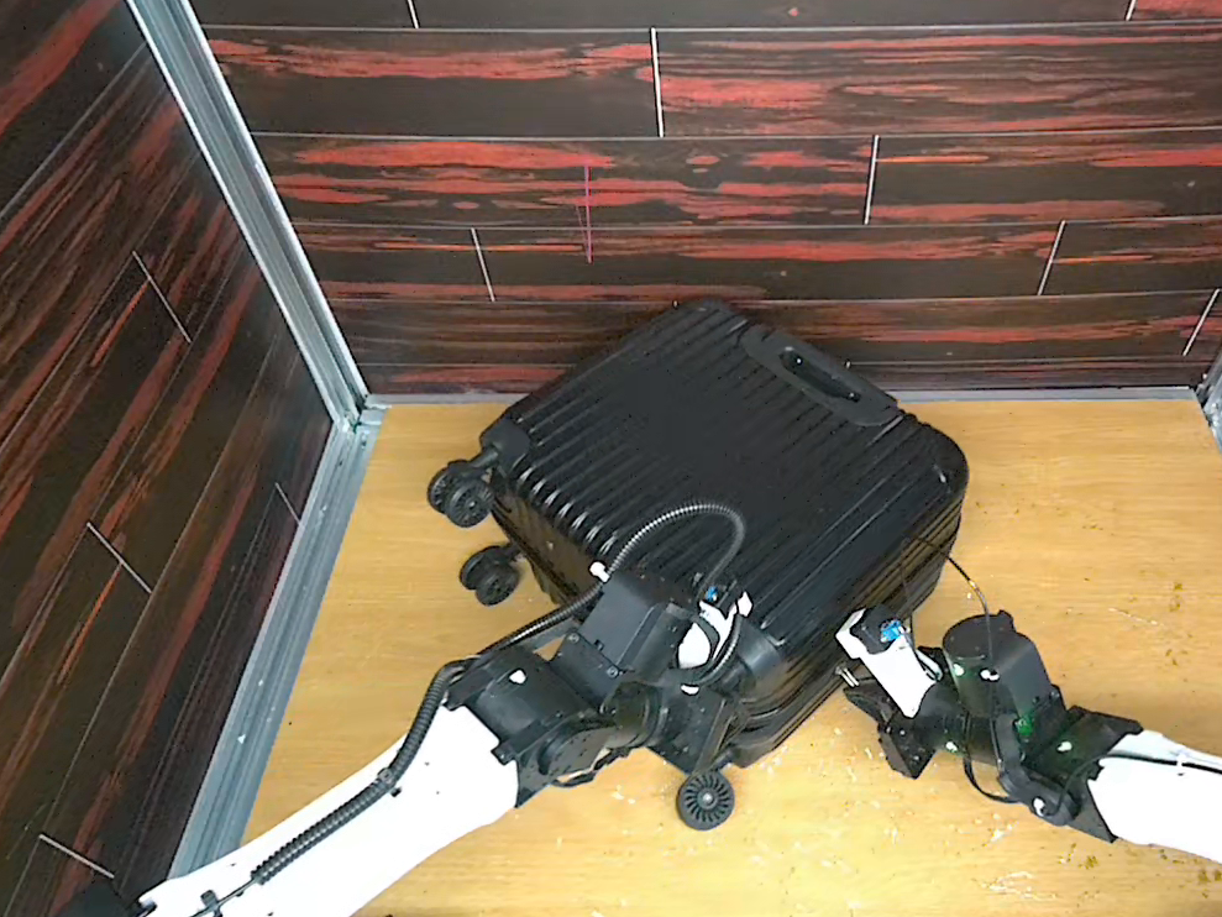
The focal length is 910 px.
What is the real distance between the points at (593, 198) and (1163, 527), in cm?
77.7
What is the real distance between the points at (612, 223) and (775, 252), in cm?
19.1
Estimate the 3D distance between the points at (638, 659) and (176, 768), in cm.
59.3
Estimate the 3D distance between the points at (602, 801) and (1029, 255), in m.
0.776
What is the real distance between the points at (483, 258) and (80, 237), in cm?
40.4
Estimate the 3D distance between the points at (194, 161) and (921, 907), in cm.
102.9
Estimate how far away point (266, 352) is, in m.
1.080
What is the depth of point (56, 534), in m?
0.739
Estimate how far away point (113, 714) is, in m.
0.803
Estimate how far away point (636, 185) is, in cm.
99.3
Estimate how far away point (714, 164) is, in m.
0.971
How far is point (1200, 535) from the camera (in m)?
1.090
